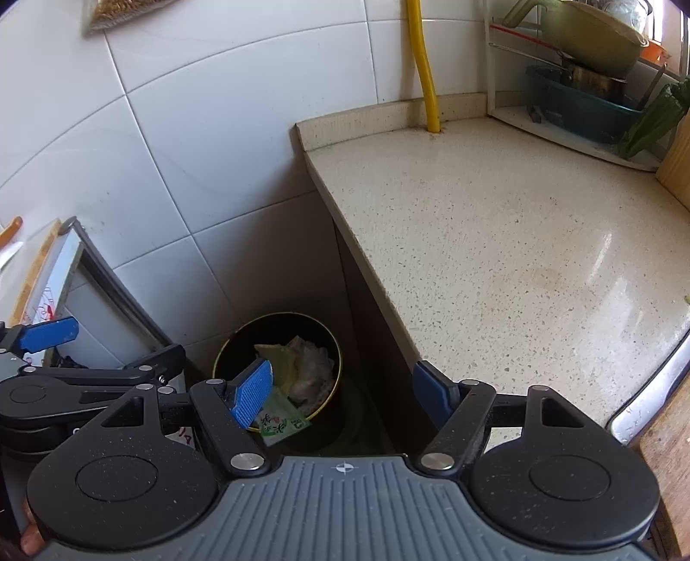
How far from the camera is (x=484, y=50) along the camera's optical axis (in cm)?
36.2

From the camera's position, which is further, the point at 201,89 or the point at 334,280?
the point at 334,280

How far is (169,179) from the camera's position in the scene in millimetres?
388

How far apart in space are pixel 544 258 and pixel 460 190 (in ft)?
0.375

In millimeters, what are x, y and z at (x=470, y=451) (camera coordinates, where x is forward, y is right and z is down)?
(61, 28, 35)

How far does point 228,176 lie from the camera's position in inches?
16.45

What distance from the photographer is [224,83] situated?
32.3 centimetres

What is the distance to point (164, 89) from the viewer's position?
29.8cm

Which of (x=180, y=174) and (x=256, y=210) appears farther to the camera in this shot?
(x=256, y=210)

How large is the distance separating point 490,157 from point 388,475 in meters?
0.390

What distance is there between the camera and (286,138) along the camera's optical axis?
40.6cm

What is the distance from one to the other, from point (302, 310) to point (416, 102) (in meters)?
0.442

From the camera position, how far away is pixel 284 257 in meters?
0.549

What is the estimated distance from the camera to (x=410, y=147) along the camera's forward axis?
0.377 m

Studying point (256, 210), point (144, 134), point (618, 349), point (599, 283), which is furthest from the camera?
point (256, 210)

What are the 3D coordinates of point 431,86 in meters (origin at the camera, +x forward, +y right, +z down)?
(0.366, 0.119, -0.280)

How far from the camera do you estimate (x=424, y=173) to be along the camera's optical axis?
1.081 feet

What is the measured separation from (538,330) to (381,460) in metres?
0.177

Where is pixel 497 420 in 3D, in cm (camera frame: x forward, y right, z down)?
(8.6, 4.7, 3.9)

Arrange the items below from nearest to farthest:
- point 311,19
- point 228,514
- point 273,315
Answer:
point 228,514 → point 311,19 → point 273,315

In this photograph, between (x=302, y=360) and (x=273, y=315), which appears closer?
(x=302, y=360)

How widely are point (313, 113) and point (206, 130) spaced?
0.476ft

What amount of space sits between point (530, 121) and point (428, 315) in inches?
15.88
